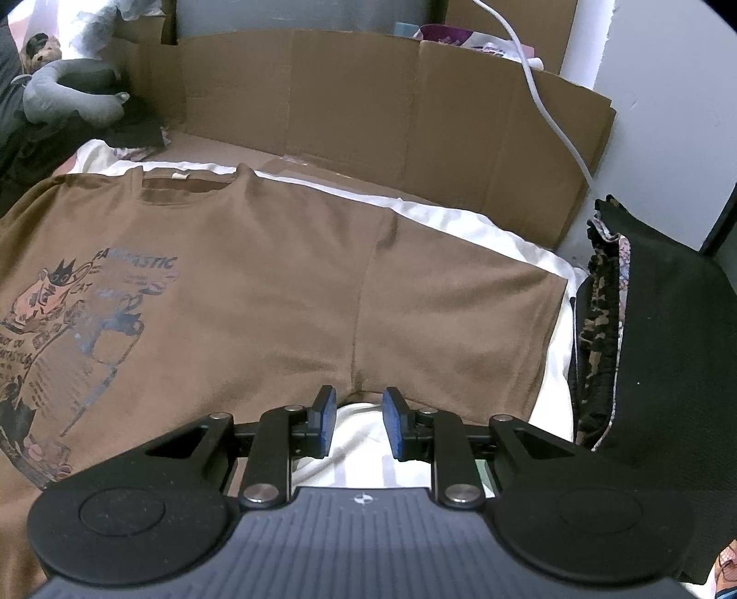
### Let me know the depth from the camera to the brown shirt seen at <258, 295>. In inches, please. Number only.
10.8

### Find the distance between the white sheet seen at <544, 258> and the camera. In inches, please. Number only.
14.1

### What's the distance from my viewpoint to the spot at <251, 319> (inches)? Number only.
10.1

